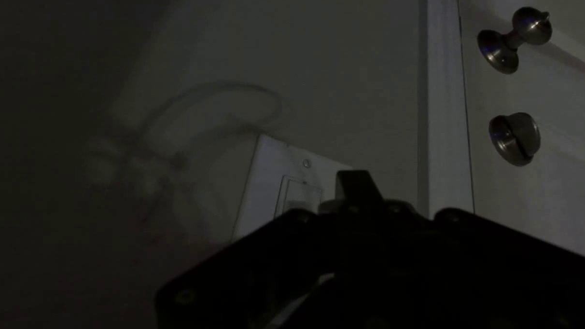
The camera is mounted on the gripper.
how far is it pixel 234,170 to pixel 51,135
Answer in centimeters.
11.4 centimeters

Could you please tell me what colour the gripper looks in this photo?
The gripper looks black.

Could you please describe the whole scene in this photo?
The photo shows a dimly lit wall and part of a door, seen at a tilt. A light-coloured switch plate is mounted on the wall, and the door has two round metal fittings. The dark silhouette of a gripper covers the bottom of the view, and a curved shadow falls on the wall.

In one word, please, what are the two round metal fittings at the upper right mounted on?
Door

Depth estimate for the plate located at 263,174, please. Answer in centimeters.
26.1 centimeters

